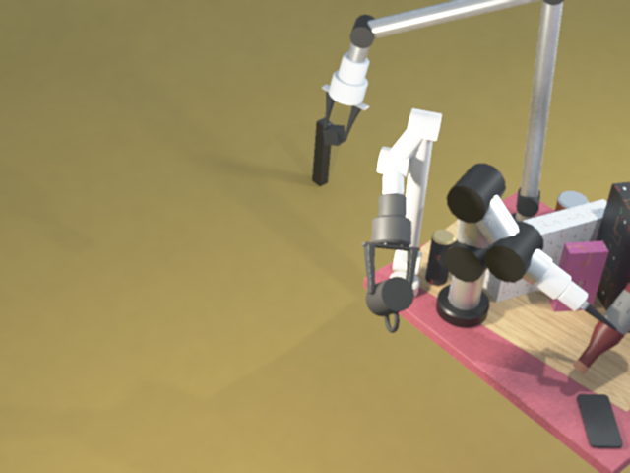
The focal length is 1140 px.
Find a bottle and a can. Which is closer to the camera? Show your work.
Bottle: pixel (606, 333), depth ≈ 236.4 cm
Can: pixel (437, 258), depth ≈ 260.4 cm
Comparison: 236.4 < 260.4
Closer: bottle
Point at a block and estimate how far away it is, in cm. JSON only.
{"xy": [334, 135], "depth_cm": 275.1}
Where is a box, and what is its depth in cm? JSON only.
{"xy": [582, 269], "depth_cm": 254.1}
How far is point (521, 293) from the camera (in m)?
2.649
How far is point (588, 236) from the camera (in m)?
2.624
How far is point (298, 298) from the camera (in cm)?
352.0
